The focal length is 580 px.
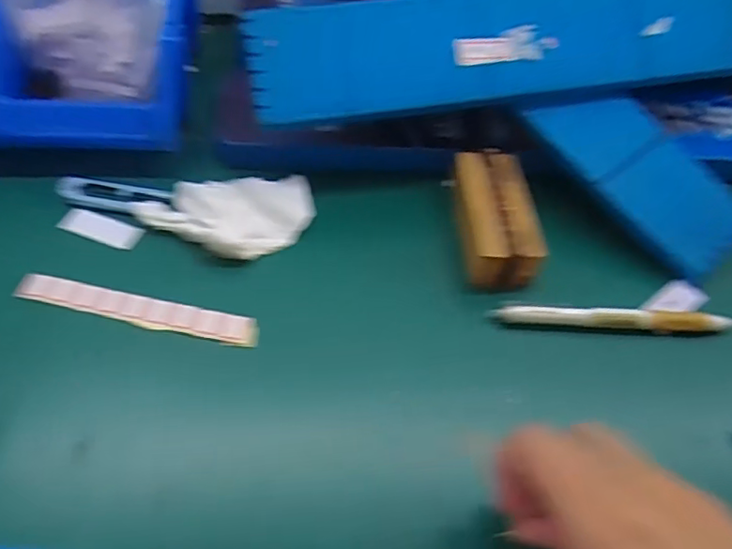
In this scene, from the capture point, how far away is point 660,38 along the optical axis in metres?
0.407

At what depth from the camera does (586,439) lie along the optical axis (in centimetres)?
24.5

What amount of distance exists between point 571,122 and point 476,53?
0.077 m

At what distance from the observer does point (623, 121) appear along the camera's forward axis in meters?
0.394

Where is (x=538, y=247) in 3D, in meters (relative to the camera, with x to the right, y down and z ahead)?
(0.101, -0.016, 0.352)

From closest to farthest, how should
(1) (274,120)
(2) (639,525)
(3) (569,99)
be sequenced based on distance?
1. (2) (639,525)
2. (1) (274,120)
3. (3) (569,99)

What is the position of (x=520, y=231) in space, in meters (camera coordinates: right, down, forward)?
(0.092, -0.025, 0.357)

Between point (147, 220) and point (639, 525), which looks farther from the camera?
point (147, 220)

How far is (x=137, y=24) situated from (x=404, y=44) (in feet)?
0.655

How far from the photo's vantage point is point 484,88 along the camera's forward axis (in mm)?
380

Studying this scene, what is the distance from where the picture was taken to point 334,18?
0.370m

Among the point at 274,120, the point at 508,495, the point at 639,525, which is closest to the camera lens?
the point at 639,525

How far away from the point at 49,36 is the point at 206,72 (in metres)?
0.127

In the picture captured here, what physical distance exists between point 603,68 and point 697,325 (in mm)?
173

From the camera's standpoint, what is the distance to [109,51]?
0.392 metres

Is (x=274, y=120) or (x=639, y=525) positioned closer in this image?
(x=639, y=525)

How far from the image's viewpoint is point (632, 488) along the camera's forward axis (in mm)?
213

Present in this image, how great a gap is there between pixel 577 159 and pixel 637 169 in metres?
0.038

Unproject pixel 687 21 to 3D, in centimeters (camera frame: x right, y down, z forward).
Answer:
(21.3, -16.8, 41.0)

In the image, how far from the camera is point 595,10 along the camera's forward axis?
0.399 meters

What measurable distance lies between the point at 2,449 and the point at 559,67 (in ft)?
1.503

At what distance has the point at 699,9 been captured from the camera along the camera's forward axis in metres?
0.412

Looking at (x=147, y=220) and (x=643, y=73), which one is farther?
(x=643, y=73)
